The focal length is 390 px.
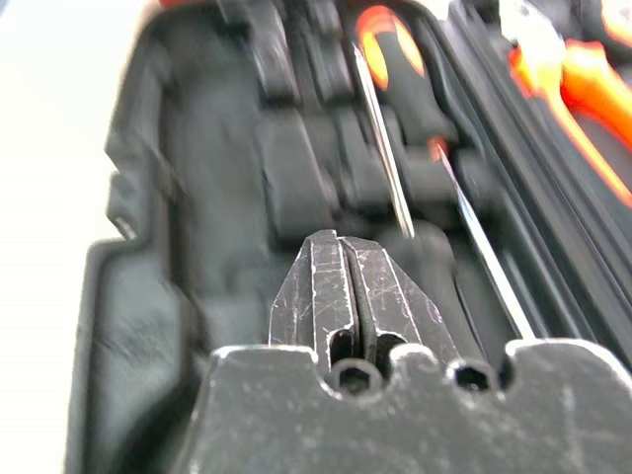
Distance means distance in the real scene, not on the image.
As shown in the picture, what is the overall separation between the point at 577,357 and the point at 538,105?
0.140 meters

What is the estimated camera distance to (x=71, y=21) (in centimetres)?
21.6

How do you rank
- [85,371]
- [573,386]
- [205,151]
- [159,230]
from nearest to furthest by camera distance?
[573,386], [85,371], [159,230], [205,151]

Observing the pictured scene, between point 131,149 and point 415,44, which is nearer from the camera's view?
point 131,149

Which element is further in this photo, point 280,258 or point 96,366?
point 280,258

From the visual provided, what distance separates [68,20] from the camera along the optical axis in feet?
0.710

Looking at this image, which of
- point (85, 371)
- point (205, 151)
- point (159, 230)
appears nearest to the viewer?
point (85, 371)

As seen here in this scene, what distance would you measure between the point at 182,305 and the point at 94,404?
0.032m

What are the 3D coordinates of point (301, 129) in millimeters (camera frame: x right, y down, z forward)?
(-4, -40, 149)

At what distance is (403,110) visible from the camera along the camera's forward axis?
0.162 meters

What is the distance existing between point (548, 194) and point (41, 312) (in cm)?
17.6

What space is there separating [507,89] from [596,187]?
2.08 inches

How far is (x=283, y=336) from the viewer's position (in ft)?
0.216

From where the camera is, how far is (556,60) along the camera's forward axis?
171 mm

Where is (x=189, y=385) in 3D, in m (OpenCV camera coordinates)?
(-0.032, 0.040, 0.102)

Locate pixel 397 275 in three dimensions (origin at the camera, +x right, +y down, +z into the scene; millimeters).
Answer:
(17, 8, 76)

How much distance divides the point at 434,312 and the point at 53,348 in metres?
0.120

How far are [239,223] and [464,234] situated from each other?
8.0 centimetres

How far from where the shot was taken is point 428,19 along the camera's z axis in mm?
188

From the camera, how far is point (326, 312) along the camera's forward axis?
0.065 meters

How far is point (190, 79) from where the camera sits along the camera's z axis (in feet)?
0.591

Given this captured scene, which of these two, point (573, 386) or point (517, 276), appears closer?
point (573, 386)

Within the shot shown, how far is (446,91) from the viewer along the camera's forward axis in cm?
16.4
